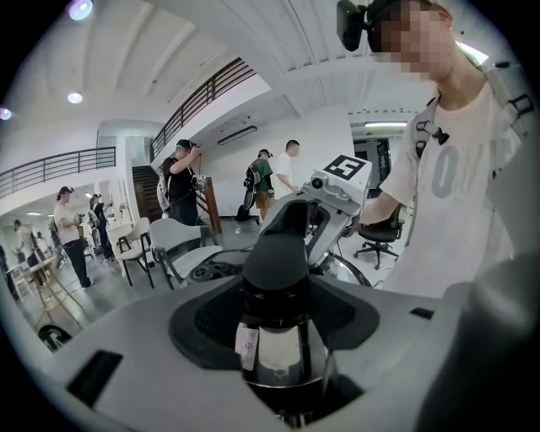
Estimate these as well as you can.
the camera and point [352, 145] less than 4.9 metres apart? Yes.
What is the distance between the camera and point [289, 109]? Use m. Close to 2.30 metres.
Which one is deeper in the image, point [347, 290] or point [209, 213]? It would be point [209, 213].
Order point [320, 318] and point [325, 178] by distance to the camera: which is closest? Point [320, 318] is closest.
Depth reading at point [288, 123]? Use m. It's 2.57 metres away.
